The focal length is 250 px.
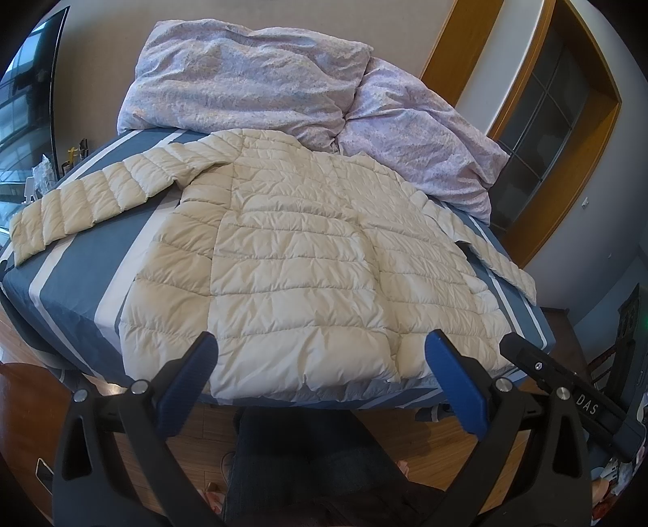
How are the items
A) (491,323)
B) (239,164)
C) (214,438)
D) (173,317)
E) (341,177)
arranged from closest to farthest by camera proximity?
(173,317) → (491,323) → (239,164) → (341,177) → (214,438)

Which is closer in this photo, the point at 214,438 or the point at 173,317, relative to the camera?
the point at 173,317

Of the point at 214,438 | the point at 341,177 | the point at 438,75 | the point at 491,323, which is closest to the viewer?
the point at 491,323

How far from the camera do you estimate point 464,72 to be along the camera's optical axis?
0.54 m

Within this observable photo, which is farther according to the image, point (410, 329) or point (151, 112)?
point (151, 112)

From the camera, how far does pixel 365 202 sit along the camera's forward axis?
447mm

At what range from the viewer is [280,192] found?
364 mm

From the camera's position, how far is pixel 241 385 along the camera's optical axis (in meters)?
0.18

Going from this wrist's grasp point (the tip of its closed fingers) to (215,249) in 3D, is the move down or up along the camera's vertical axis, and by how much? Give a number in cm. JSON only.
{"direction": "up", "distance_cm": 5.1}

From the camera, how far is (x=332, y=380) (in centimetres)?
19.1

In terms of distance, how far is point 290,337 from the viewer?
0.20m

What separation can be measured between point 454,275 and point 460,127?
1.708 ft

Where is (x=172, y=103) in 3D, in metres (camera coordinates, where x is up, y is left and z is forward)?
(0.402, 0.373, 0.440)

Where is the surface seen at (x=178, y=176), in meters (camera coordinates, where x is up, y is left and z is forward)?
(0.124, 0.203, 0.293)

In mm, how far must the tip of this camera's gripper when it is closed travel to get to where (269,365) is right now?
86

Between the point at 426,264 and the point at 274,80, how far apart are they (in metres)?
0.54

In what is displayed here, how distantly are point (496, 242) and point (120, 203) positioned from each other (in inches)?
37.12

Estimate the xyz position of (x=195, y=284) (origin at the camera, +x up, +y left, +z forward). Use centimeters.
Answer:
(-1.9, 12.3, 21.9)

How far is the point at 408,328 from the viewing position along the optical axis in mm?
264

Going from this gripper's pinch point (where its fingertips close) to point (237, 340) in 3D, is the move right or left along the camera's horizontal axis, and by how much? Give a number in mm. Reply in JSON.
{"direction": "left", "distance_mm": 72}

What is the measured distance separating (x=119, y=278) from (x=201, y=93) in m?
0.51

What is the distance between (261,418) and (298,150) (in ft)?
1.87

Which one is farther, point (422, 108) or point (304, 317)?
point (422, 108)

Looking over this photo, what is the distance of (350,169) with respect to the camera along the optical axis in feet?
1.78

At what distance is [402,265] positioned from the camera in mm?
336

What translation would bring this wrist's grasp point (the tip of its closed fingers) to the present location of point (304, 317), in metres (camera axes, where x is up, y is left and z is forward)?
(-0.011, 0.016, 0.087)

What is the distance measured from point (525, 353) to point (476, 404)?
9.9 cm
